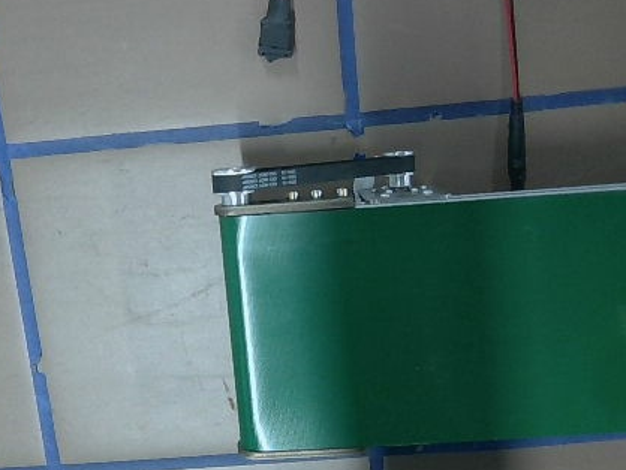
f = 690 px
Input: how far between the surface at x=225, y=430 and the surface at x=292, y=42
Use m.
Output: 0.277 metres
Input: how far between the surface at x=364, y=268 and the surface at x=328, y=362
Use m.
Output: 0.062 metres
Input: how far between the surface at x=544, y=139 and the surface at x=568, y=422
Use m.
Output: 0.182 metres
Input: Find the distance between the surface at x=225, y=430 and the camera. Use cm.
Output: 50.3 centimetres
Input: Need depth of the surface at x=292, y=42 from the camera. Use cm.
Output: 45.1 centimetres
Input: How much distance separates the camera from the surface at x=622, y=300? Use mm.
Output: 414 millimetres
